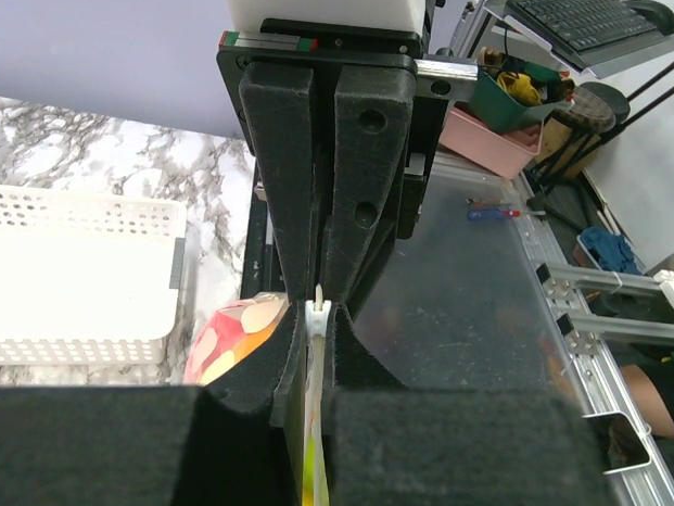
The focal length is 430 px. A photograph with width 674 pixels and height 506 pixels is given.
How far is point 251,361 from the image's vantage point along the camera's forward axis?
0.092 m

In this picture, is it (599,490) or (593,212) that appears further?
(593,212)

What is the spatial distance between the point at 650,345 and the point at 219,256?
808 mm

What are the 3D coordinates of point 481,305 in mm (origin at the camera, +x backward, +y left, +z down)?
(-714, -244, 89)

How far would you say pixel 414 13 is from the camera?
0.123 m

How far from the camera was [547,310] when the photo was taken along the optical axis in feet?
2.459

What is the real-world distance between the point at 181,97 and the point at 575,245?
2.142 meters

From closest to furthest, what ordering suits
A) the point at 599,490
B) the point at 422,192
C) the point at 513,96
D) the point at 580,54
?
the point at 599,490 → the point at 422,192 → the point at 580,54 → the point at 513,96

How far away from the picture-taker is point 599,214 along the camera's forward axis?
2.557 m

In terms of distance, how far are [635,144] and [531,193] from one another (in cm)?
189.4

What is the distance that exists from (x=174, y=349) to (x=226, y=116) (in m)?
0.485

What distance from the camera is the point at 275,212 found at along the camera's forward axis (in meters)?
0.149

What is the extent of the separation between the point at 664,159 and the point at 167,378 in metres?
2.608

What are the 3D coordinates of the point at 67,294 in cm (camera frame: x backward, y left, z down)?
(-53.8, 34.3, 5.3)

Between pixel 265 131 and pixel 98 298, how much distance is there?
0.513 metres

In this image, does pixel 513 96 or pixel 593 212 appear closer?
pixel 513 96

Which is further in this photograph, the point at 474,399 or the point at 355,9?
the point at 355,9

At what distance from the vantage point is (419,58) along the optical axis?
0.130 m

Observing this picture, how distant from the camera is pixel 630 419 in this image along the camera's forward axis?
64.1 centimetres

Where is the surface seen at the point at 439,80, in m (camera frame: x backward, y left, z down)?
(-0.130, -0.031, -0.052)

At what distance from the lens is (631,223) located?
2.353 metres

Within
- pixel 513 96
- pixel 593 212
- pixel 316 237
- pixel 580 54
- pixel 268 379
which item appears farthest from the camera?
pixel 593 212

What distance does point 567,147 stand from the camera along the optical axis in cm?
198.6
